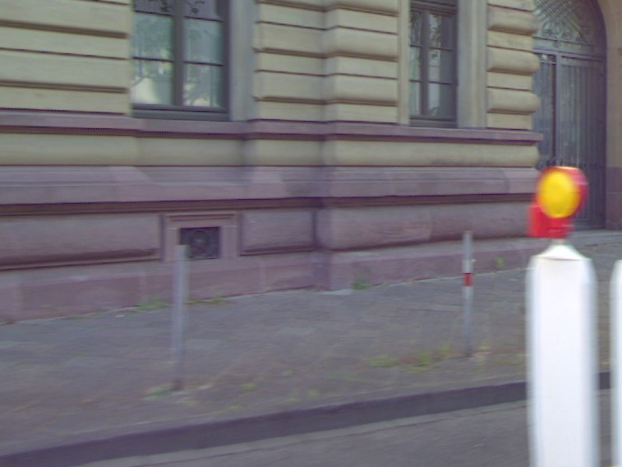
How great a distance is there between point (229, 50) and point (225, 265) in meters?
2.45

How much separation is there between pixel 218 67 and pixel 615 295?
5215 millimetres

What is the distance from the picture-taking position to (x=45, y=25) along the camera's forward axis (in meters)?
8.19

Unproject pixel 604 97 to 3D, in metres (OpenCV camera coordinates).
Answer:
(5.33, -2.36, 14.13)

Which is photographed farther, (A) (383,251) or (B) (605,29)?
(B) (605,29)

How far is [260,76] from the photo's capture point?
931 cm

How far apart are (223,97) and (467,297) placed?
3.62 meters

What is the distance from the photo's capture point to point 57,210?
830cm

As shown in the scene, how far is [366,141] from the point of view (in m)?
9.61

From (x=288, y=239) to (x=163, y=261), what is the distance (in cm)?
141

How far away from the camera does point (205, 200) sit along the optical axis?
893 cm

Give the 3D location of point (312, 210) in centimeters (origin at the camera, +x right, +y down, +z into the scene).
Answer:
(4, -25, 956)

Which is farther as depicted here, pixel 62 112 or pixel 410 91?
pixel 410 91

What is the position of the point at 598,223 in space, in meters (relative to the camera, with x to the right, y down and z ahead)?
(5.17, -0.14, 14.14)

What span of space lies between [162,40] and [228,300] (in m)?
2.93

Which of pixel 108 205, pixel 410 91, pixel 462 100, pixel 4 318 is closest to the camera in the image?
pixel 4 318

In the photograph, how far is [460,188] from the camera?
33.4ft

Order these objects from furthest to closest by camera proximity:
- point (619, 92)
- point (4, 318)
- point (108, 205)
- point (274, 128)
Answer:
point (619, 92)
point (274, 128)
point (108, 205)
point (4, 318)

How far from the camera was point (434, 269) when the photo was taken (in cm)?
986

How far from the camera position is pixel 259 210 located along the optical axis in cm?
928

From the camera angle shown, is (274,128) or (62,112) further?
(274,128)

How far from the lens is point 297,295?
891cm

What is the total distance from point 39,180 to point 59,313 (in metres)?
1.21
